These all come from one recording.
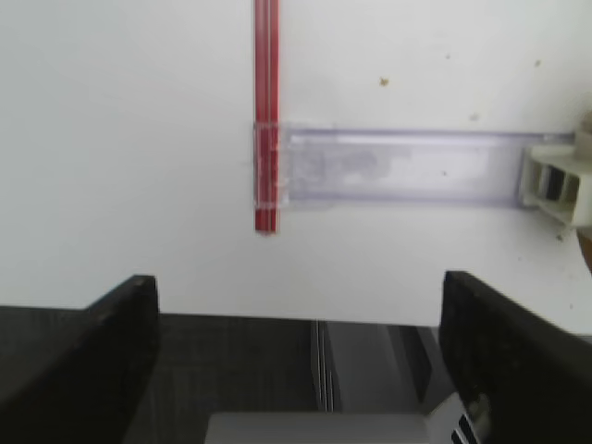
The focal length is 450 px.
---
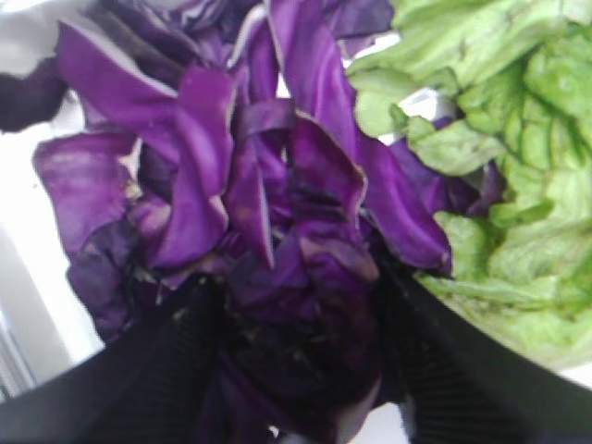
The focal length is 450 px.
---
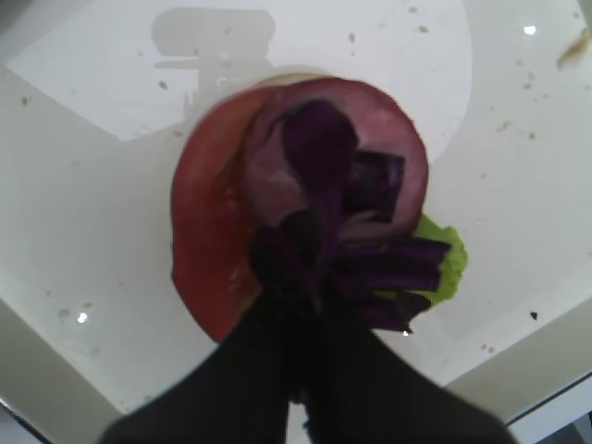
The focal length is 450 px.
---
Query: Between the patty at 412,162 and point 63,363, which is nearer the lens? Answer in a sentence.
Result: The nearer one is the patty at 412,162.
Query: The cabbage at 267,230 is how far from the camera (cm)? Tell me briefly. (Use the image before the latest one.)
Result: Roughly 11.0 centimeters.
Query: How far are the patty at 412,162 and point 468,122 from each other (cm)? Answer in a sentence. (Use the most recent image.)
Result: That's roughly 5.4 centimeters.
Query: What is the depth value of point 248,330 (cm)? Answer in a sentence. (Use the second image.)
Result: I'd estimate 12.3 centimeters.
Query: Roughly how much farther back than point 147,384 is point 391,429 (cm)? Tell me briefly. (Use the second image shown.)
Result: Close to 7.8 centimeters.
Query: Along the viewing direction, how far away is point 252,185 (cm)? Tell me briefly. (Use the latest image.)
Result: Approximately 12.6 centimeters.
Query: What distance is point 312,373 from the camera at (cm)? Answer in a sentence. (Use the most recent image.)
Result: It's 9.8 centimeters away.
